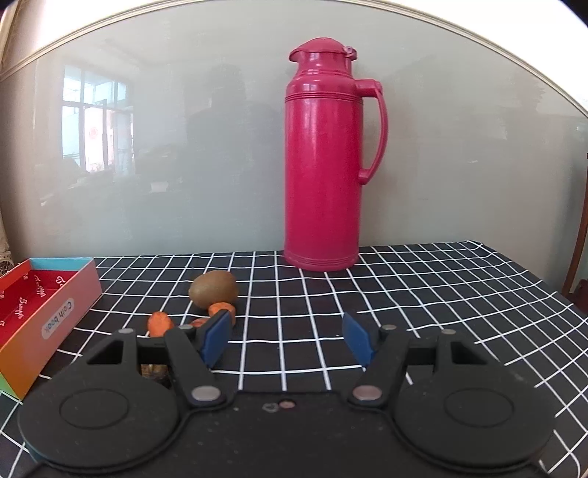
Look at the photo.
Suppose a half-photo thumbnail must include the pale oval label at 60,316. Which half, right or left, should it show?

Left

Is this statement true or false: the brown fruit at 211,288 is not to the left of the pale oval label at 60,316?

True

